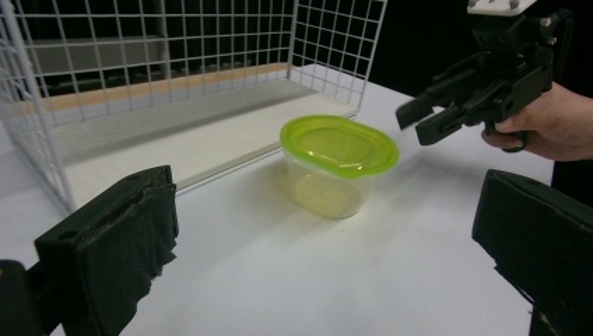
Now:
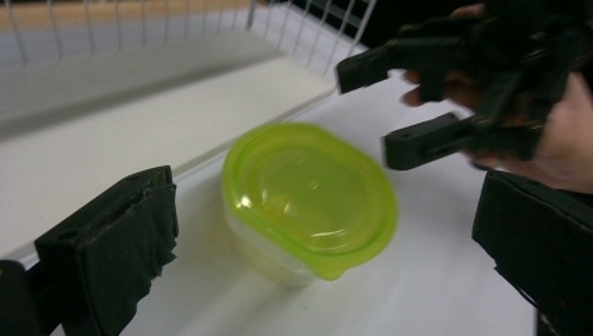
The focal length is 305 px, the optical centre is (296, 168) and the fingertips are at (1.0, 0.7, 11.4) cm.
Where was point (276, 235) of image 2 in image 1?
[318, 162]
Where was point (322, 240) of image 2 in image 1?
[348, 168]
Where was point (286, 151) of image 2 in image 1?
[319, 130]
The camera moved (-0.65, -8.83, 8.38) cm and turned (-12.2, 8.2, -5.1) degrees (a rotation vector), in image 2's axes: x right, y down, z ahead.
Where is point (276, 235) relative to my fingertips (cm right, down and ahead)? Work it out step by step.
Match in image 1: (318, 162)
Lens distortion: small
With the camera's turn undone = (318, 162) rotated by (12.2, -8.2, 5.1) degrees = (278, 96)
Shift in y = 96 - 235 = -139 px
Pixels from centre = 96 - 168 = -72 px
Depth = (focal length * move down - pixels from centre * move ahead) / shift = (305 * (-8.83) - (-72) * 8.38) / (-139) = (-2693.15 - (-603.36)) / (-139) = -2089.79 / (-139) = 15.0 cm
Right of the camera = (x - centre x) * depth / focal length = (276 - 296) * 15.0 / 305 = -1.0 cm
Down from the camera = (y - centre y) * depth / focal length = (235 - 168) * 15.0 / 305 = 3.3 cm
Offset = (right, down, depth) - fingertips = (-1.0, 3.3, 15.0) - (1.0, 0.7, 11.4) = (-2.0, 2.6, 3.6) cm
Would the fingertips close on that exact spot? no
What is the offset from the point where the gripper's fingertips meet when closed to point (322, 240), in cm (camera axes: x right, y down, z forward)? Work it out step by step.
Match in image 1: (348, 168)
Lens distortion: small
With the camera's turn undone = (348, 168) rotated by (12.2, -8.2, 5.1) degrees = (307, 105)
Shift in y = 105 - 240 = -135 px
Pixels from centre = 105 - 168 = -63 px
Depth = (focal length * move down - pixels from centre * move ahead) / shift = (305 * (-8.83) - (-63) * 8.38) / (-135) = (-2693.15 - (-527.94)) / (-135) = -2165.21 / (-135) = 16.0 cm
Right of the camera = (x - centre x) * depth / focal length = (322 - 296) * 16.0 / 305 = 1.4 cm
Down from the camera = (y - centre y) * depth / focal length = (240 - 168) * 16.0 / 305 = 3.8 cm
Offset = (right, down, depth) - fingertips = (1.4, 3.8, 16.0) - (1.0, 0.7, 11.4) = (0.4, 3.1, 4.6) cm
Would the fingertips close on that exact spot? no
